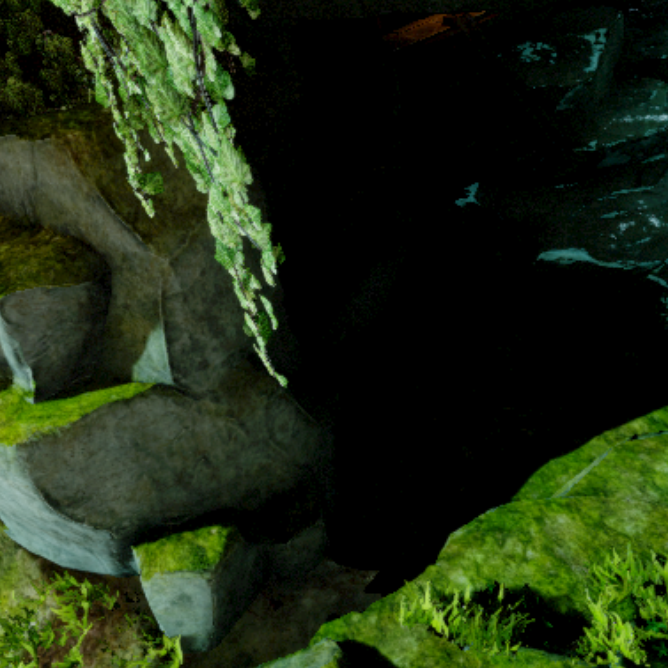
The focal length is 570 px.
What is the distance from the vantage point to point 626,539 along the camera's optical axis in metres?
6.16

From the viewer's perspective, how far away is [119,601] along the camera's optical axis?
6.04 meters

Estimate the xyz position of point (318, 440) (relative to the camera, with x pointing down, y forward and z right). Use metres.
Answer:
(1.25, 6.64, -0.22)

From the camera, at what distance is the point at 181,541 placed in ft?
17.8

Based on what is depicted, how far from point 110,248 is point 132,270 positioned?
0.26 meters

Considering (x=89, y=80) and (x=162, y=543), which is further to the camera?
(x=162, y=543)

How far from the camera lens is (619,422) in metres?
7.62

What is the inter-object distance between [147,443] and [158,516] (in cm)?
86

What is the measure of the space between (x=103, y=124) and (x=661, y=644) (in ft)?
20.9

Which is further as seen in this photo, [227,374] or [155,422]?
[227,374]

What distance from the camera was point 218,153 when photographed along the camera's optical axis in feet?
7.73

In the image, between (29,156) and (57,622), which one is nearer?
(29,156)

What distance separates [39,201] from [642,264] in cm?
908

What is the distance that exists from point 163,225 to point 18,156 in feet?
4.78

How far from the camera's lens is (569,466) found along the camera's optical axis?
23.9 feet

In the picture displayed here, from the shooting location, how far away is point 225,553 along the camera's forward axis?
5.40 meters

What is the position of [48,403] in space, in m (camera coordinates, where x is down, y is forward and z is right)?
(0.64, 5.00, -2.63)

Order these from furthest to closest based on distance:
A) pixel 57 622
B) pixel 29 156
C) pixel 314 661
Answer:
pixel 57 622, pixel 314 661, pixel 29 156

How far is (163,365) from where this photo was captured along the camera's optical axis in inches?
201

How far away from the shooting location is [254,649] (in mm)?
5687

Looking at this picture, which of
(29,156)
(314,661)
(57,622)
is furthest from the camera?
(57,622)

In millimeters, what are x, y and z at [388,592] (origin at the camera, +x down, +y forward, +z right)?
(2899, 6392, 580)

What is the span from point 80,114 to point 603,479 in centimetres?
683
